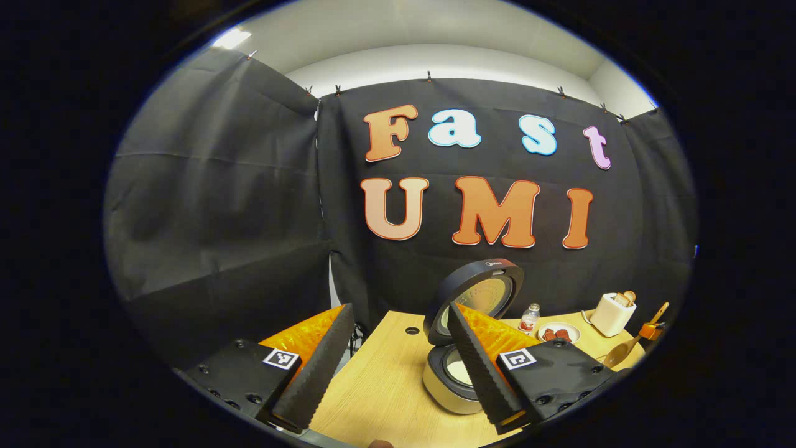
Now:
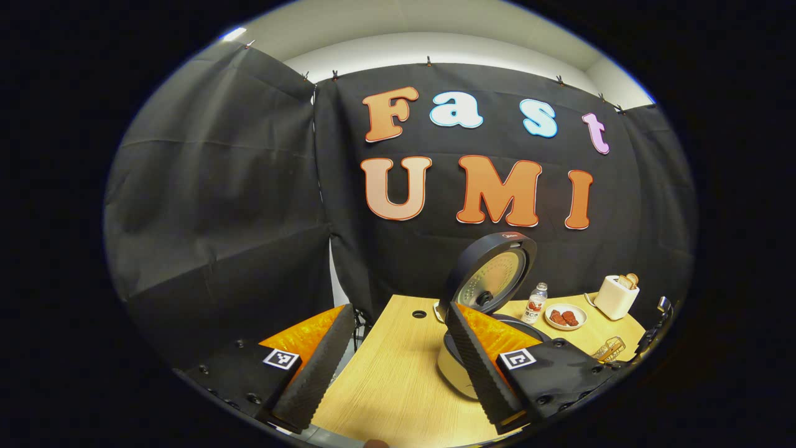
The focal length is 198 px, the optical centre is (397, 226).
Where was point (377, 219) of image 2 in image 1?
[375, 238]
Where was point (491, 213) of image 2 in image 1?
[487, 235]
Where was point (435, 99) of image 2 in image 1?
[434, 118]
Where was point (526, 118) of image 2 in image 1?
[525, 135]
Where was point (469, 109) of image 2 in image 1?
[468, 128]
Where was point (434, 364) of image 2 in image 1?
[420, 378]
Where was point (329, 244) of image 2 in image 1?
[329, 260]
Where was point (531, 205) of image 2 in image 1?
[528, 226]
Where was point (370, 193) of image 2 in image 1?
[369, 213]
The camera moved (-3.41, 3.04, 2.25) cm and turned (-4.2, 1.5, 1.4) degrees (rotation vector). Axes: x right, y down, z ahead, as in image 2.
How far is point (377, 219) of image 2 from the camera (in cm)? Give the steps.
Same point in image 1: (375, 238)
Lens distortion: small
Corrected for the turn = (375, 238) rotated by (4.2, -1.5, -1.4) degrees = (370, 224)
Shift in x = 370 − 377 = -7 px, too small to triangulate
Depth by eye ≈ 92.2 cm
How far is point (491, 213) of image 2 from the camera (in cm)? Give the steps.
Same point in image 1: (487, 235)
Lens distortion: too large to triangulate
Depth by eye ≈ 73.5 cm
